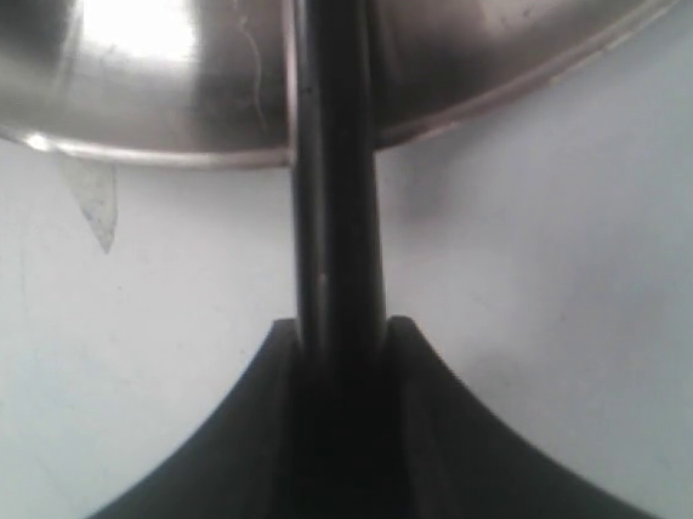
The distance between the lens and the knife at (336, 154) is 9.9 cm.
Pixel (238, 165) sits 12.4 cm from the camera.
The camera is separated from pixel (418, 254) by 13.0 cm.
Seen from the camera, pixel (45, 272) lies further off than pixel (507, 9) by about 2.2 cm.
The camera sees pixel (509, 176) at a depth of 12.5 cm.
